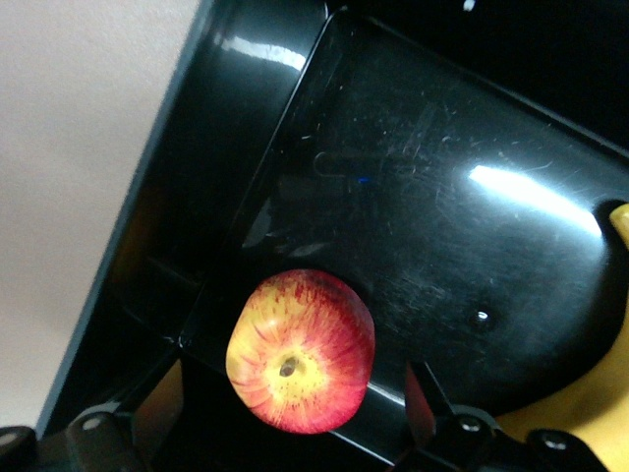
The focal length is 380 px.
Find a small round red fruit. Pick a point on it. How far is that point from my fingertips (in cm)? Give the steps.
Where the fingertips would meet: at (293, 384), depth ≈ 16.4 cm
Small round red fruit: at (302, 343), depth ≈ 15.5 cm
Ahead = object depth − fingertip depth = 15.5 − 16.4 = -0.9 cm
Right of the fingertips ≈ 0.4 cm
Down from the fingertips ≈ -2.0 cm
Straight-line distance = √(ahead² + right² + down²) = √((-0.9)² + 0.4² + (-2.0)²) = 2.2 cm
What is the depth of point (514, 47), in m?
0.151
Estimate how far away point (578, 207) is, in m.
0.195
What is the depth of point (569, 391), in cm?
20.6
